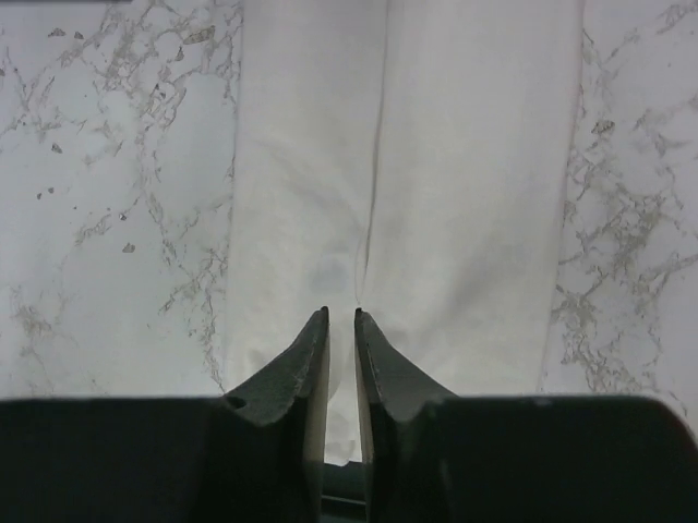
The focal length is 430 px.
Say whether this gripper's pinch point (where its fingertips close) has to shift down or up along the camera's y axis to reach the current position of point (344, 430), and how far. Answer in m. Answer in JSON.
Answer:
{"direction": "down", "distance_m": 0.096}

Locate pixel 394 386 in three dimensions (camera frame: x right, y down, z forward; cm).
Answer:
(0.9, 2.4, 8.4)

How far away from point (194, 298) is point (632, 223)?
296 millimetres

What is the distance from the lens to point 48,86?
339mm

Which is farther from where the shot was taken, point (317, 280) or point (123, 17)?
point (123, 17)

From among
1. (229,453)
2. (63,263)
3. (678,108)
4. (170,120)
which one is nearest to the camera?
(229,453)

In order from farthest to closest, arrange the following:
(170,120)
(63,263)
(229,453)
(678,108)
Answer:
(63,263), (170,120), (678,108), (229,453)

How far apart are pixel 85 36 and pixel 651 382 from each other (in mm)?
469

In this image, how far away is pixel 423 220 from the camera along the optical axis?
0.28 m

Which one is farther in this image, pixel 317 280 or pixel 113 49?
pixel 113 49

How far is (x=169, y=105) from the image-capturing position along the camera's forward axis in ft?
1.04

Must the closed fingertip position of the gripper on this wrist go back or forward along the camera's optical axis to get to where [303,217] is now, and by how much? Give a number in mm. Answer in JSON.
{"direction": "forward", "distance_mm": 148}

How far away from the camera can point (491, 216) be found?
10.70 inches

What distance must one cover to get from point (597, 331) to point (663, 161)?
0.357ft

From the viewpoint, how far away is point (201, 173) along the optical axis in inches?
12.31

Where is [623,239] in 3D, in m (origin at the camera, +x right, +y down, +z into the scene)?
(0.168, -0.014, 0.256)

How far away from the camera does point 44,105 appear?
340 mm

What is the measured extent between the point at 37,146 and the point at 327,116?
244 millimetres

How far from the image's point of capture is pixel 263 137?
301 millimetres

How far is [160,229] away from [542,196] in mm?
269

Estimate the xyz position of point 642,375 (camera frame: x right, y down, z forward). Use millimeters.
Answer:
(179, 69, 256)

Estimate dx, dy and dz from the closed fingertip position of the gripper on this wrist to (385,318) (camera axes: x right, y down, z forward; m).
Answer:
(0.028, 0.017, 0.138)

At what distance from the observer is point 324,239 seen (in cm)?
29.4

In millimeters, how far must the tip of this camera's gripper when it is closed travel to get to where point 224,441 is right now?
112

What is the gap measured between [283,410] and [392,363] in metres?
0.04

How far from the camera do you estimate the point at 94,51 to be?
33.0 centimetres
